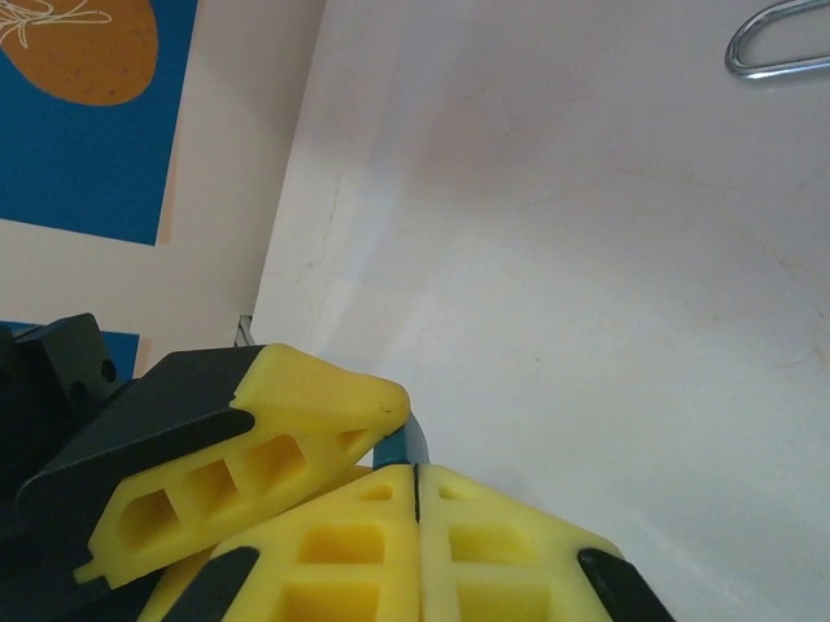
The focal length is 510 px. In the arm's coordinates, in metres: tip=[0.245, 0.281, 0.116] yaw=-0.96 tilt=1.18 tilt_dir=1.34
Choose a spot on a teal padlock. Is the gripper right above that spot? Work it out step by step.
Teal padlock: at (397, 447)
Going straight down, the gripper lands at: (726, 482)
Gap right in the picture ≈ -0.009 m
Gap up in the picture ≈ 0.008 m
Picture right, in the arm's axes = (cos(yaw), sin(yaw)) = (cos(-0.96), sin(-0.96)) = (0.574, -0.819)
Picture up, in the arm's axes = (-sin(yaw), cos(yaw)) = (0.819, 0.574)
Move = gap right × picture right + gap up × picture up = -0.009 × (0.574, -0.819) + 0.008 × (0.819, 0.574) = (0.001, 0.012) m
New position = tip + move = (0.245, 0.281) + (0.001, 0.012) = (0.246, 0.293) m
Distance to move = √(0.001² + 0.012²) = 0.012 m
Lined up (within 0.02 m)? 0.012 < 0.02, so yes
